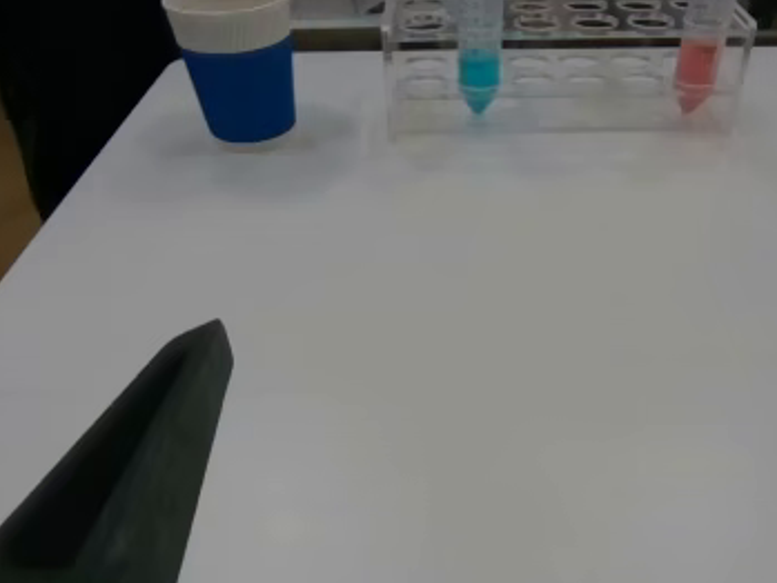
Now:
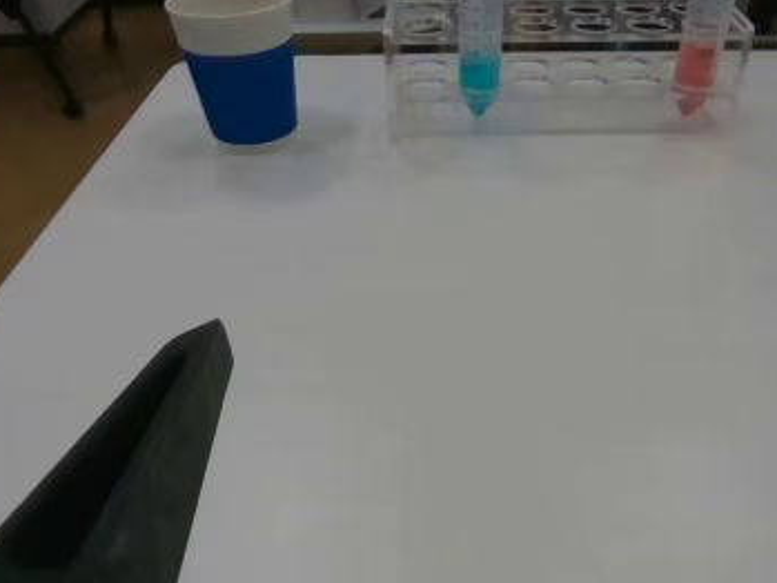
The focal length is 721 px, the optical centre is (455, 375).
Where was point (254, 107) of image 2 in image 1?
[252, 105]
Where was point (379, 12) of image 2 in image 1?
[378, 7]
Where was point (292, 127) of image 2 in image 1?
[291, 125]
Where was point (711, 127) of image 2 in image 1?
[713, 125]
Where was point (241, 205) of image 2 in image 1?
[239, 203]
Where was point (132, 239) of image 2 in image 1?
[130, 237]
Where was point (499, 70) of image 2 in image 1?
[499, 67]
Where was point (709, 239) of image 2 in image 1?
[710, 237]
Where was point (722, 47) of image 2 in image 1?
[724, 44]
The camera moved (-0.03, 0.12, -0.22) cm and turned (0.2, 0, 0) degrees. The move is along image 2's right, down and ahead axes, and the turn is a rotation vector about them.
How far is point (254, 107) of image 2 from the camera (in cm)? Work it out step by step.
Same point in image 1: (252, 105)
Lens distortion: small
Without the rotation = (252, 105) rotated by (-0.2, 0, 0) degrees = (252, 108)
Disparity in x = 252 - 254 = -2 px, too small to triangulate
Depth: about 45.9 cm
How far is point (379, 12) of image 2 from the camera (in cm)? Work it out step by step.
Same point in image 1: (378, 7)
Lens distortion: small
Without the rotation = (378, 7) rotated by (-0.2, 0, 0) degrees = (378, 10)
Disparity in y = 10 - 12 = -2 px, too small to triangulate
Depth: about 205.5 cm
